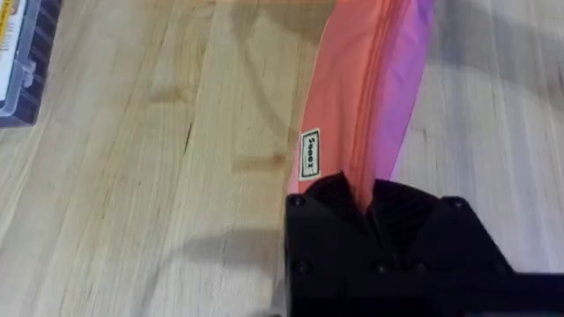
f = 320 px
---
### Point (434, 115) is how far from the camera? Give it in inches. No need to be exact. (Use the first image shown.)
About 11 inches.

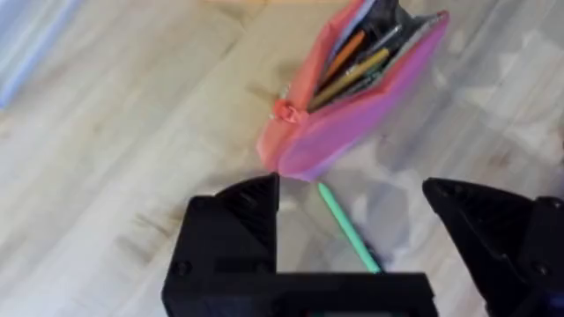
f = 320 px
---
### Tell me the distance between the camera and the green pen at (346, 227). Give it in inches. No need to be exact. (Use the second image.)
About 14 inches.

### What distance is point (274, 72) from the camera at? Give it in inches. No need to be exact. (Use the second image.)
About 15 inches.

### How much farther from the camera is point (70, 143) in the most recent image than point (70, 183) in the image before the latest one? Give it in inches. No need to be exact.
3 inches.

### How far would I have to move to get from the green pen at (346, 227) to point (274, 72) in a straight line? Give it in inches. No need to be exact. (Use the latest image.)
About 8 inches.

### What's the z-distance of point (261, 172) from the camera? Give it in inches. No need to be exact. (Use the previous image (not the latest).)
About 11 inches.

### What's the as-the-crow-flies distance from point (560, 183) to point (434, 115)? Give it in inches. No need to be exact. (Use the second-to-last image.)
About 4 inches.

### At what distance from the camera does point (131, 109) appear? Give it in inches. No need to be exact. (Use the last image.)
About 15 inches.

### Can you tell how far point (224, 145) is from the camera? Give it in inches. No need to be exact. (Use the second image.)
About 14 inches.

